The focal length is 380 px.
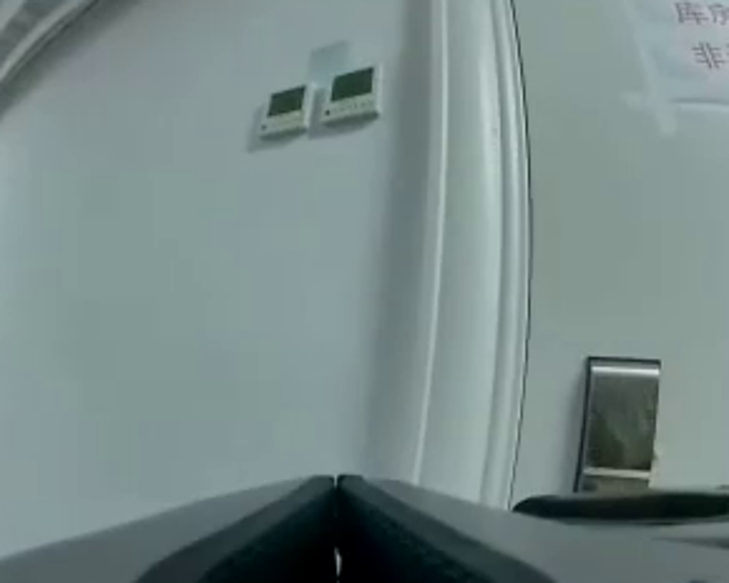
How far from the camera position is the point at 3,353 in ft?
2.752

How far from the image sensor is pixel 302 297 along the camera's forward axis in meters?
0.470

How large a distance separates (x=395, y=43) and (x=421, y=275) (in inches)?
13.93

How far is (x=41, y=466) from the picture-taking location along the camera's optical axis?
2.137 ft

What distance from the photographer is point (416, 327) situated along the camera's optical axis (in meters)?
0.377

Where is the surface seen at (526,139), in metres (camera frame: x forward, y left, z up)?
(0.409, -0.189, 0.175)

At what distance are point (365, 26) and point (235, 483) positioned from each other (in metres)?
0.703

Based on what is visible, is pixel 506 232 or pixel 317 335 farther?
pixel 317 335

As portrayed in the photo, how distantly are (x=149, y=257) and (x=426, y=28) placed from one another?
586mm

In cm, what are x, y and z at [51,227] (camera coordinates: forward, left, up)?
(83.6, 85.3, 17.9)

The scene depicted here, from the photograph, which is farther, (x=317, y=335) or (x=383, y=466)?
(x=317, y=335)

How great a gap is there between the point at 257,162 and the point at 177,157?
0.218 metres

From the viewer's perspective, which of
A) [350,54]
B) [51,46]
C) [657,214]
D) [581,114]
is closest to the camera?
[657,214]

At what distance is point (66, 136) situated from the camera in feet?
3.058

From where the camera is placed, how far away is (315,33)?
573mm

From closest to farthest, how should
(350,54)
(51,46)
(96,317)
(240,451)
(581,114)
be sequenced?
1. (581,114)
2. (240,451)
3. (350,54)
4. (96,317)
5. (51,46)

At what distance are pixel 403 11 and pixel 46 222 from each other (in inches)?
41.45

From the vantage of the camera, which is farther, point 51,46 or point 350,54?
point 51,46

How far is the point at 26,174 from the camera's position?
1.035 metres

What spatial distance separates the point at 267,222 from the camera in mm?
520

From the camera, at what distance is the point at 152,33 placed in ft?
2.789

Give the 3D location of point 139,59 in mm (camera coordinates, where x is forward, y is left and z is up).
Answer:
(839, 606, 646)
